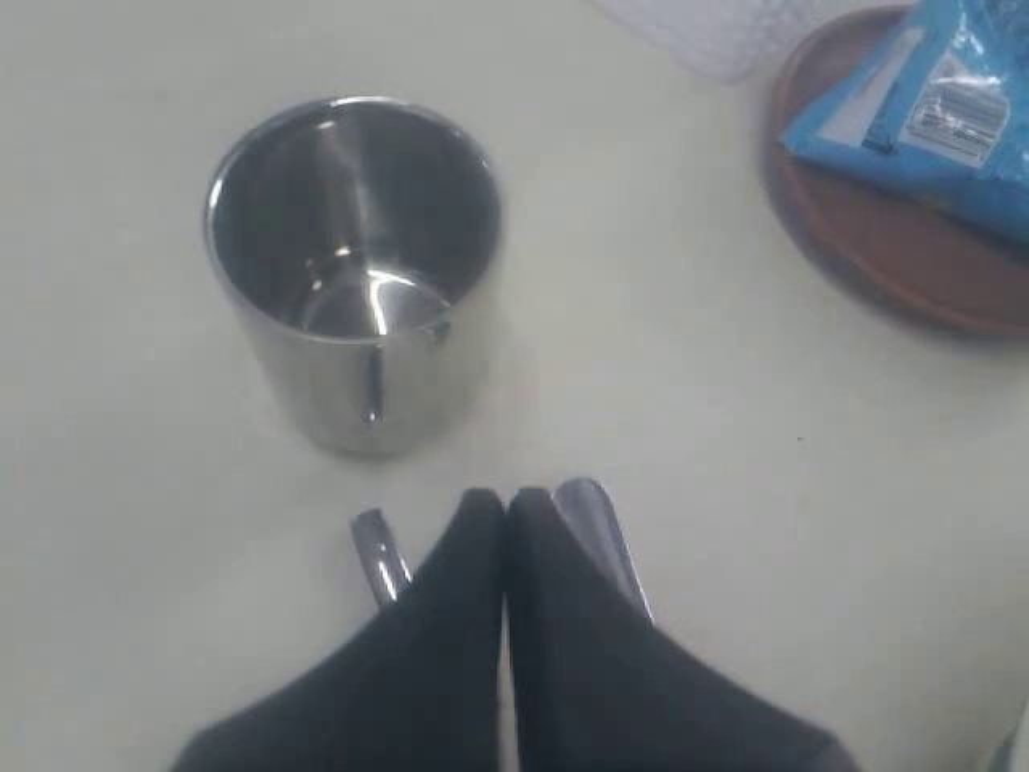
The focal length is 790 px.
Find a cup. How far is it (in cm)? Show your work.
Position in the image: (351, 217)
Edge pixels: (298, 107), (449, 418)
Apparent size = √((449 − 298)² + (418 − 107)²) = 346 px
Actual size ≈ 9.3 cm
Distance from the camera = focal length × actual size / apparent size = 790 × 9.3 / 346 = 21.2 cm
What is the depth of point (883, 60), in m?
0.271
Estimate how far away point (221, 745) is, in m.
0.053
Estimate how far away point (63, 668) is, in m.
0.201
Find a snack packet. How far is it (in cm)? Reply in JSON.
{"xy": [926, 121], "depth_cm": 26.3}
